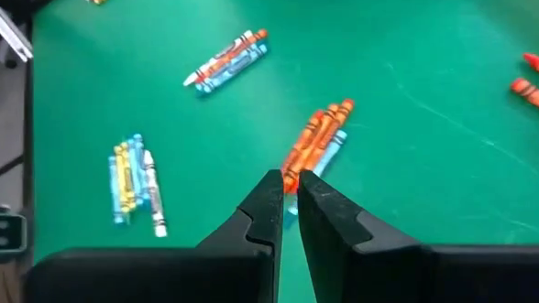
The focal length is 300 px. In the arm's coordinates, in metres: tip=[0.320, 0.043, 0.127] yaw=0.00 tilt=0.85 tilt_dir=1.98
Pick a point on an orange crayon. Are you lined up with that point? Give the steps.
Orange crayon: at (310, 130)
Going straight down, the gripper lands at: (355, 224)
Gap right in the image: about -0.027 m
Gap up in the image: about 0.077 m
Image right, in the arm's axes = (cos(yaw), sin(yaw)) = (cos(0.00), sin(0.00)) = (1.000, 0.000)
Image up, in the arm's axes = (-sin(yaw), cos(yaw)) = (0.000, 1.000)
Move = gap right * image right + gap up * image up = -0.027 * (1.000, 0.000) + 0.077 * (0.000, 1.000) = (-0.027, 0.077) m
Target = tip + move = (0.320, 0.043) + (-0.027, 0.077) = (0.293, 0.120) m
Length of the move = sqrt((-0.027)^2 + 0.077^2) = 0.082 m
Lined up (within 0.02 m)? 0.082 >= 0.02, so no
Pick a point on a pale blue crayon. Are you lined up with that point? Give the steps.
Pale blue crayon: at (118, 215)
Going straight down, the gripper lands at: (355, 224)
Gap right in the image: about -0.230 m
Gap up in the image: about 0.016 m
Image right, in the arm's axes = (cos(yaw), sin(yaw)) = (cos(0.00), sin(0.00)) = (1.000, 0.000)
Image up, in the arm's axes = (-sin(yaw), cos(yaw)) = (0.000, 1.000)
Move = gap right * image right + gap up * image up = -0.230 * (1.000, 0.000) + 0.016 * (0.000, 1.000) = (-0.230, 0.016) m
Target = tip + move = (0.320, 0.043) + (-0.230, 0.016) = (0.090, 0.059) m
Length of the move = sqrt((-0.230)^2 + 0.016^2) = 0.231 m
Lined up (within 0.02 m)? 0.231 >= 0.02, so no
